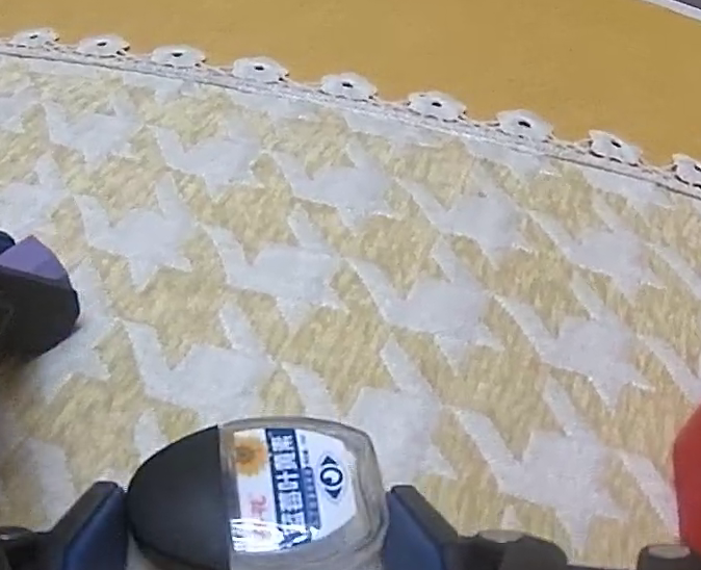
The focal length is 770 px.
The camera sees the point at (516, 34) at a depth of 0.344 m.
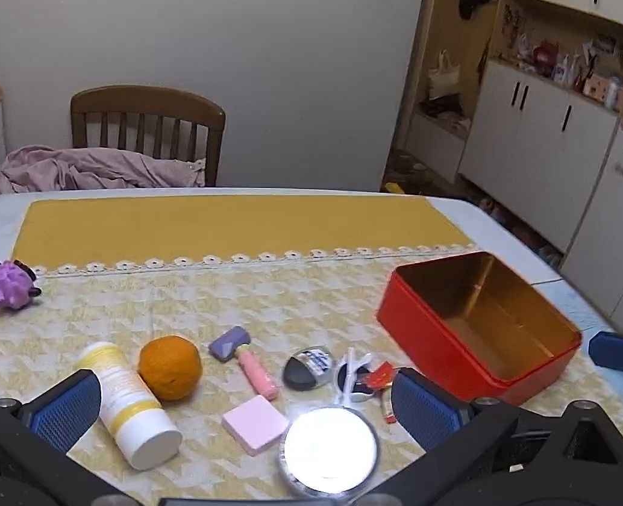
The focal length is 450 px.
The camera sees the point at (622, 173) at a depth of 1.791 m.
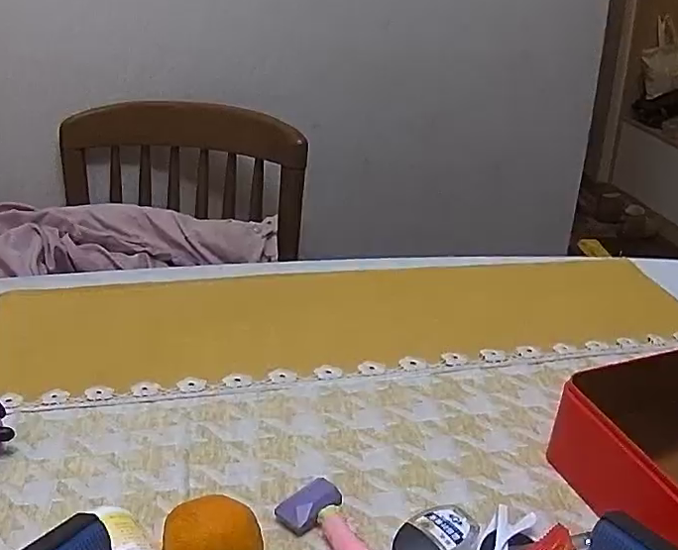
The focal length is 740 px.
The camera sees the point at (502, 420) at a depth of 0.532 m.
